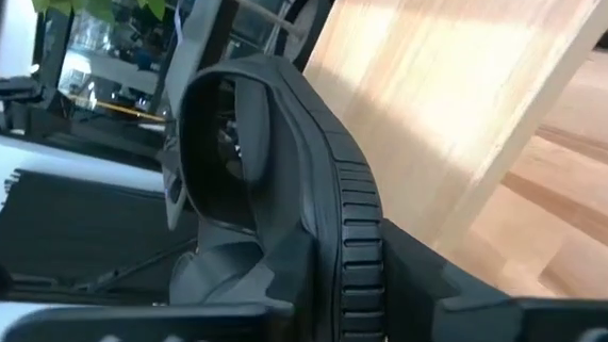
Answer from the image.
Of the spot at pixel (475, 119) and the spot at pixel (102, 193), the more remote from the camera is the spot at pixel (102, 193).
Of the spot at pixel (442, 145) and the spot at pixel (203, 25), the more remote from the camera is the spot at pixel (203, 25).
Of the spot at pixel (467, 299) and the spot at pixel (108, 140), the more remote from the camera is the spot at pixel (108, 140).
In camera coordinates, the spot at pixel (532, 2) has a depth of 12.6cm.
A string stretched from the spot at pixel (108, 140) to the spot at pixel (467, 299) would measure 66.2cm.
